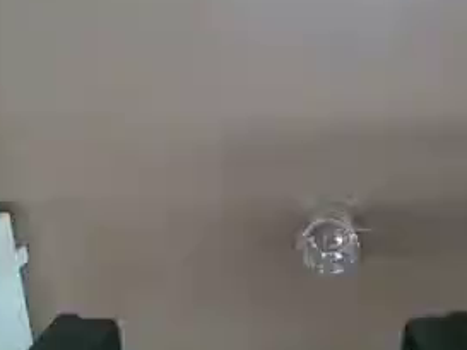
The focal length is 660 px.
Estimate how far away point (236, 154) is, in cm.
62.1
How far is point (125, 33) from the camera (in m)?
0.61
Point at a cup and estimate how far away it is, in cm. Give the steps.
Location: (329, 243)
Edges: (329, 207), (329, 274)
Size in pixels = 274 - 207 = 67 px
Physical size ≈ 6.4 cm
Depth = focal length × physical size / size in pixels = 660 × 6.4 / 67 = 63.0 cm
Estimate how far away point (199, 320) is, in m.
0.65
